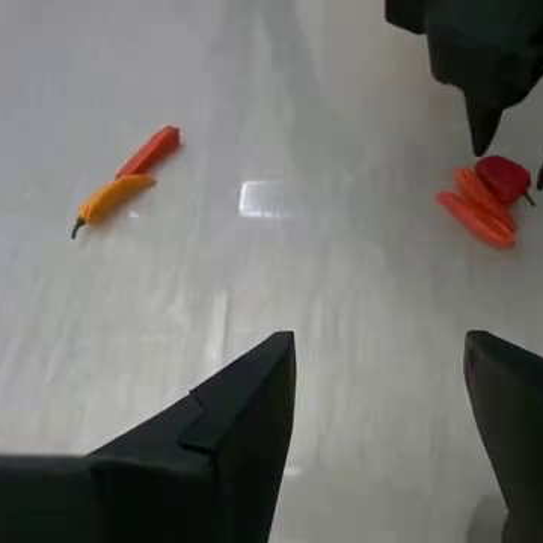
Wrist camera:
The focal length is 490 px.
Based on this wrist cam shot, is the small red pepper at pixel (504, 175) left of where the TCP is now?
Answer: No.
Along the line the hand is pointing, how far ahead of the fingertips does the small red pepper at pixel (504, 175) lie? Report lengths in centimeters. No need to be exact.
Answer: 23 centimeters.
